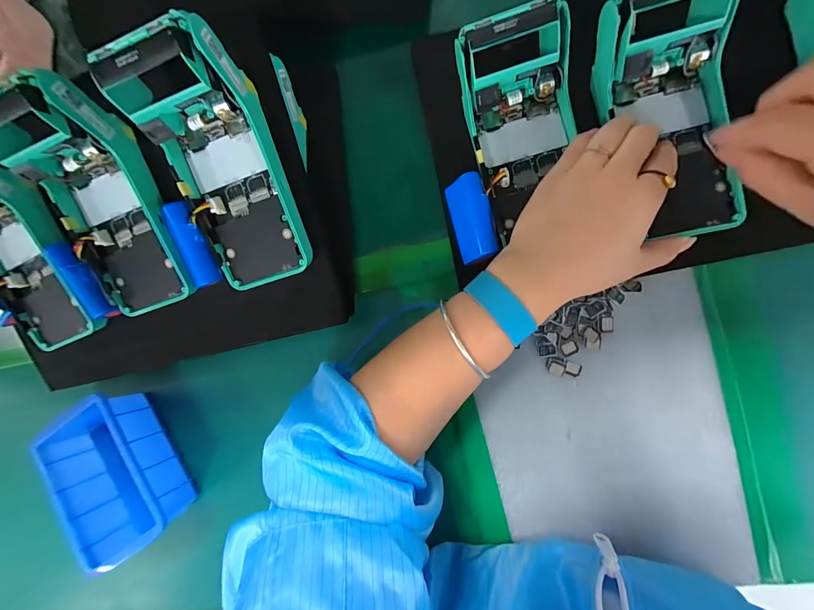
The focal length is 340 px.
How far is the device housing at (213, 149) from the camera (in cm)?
25.7
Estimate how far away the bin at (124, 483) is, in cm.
33.2
